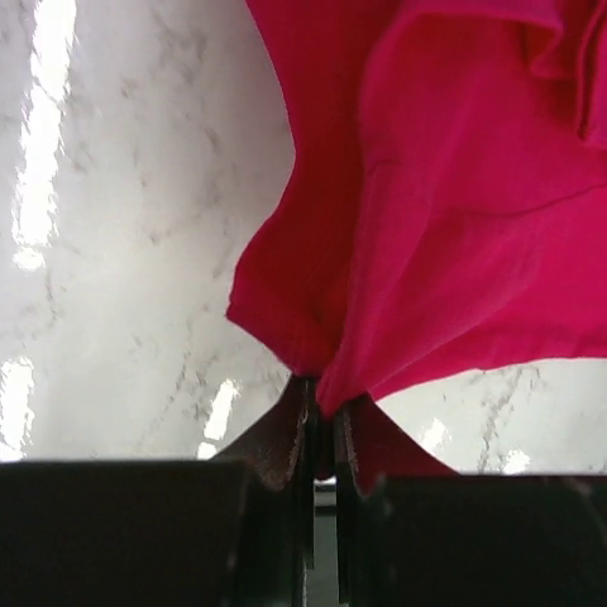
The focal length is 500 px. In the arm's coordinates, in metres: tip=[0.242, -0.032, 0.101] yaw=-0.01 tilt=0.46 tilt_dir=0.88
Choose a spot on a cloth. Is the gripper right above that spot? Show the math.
Cloth: at (506, 195)
Spot straight below the gripper: (267, 246)
Offset right in the picture ≈ 0.107 m
Offset up in the picture ≈ 0.021 m
Picture right, in the arm's axes = (cos(yaw), sin(yaw)) = (cos(-0.01), sin(-0.01)) = (1.000, -0.010)
Picture up, in the arm's axes = (-sin(yaw), cos(yaw)) = (0.010, 1.000)
Move = offset right × picture right + offset up × picture up = 0.107 × (1.000, -0.010) + 0.021 × (0.010, 1.000) = (0.107, 0.020) m
Goal = tip + move = (0.242, -0.032) + (0.107, 0.020) = (0.349, -0.012) m
Length of the move = √(0.107² + 0.020²) = 0.109 m
Lined up (within 0.02 m)? 0.109 ≥ 0.02, so no
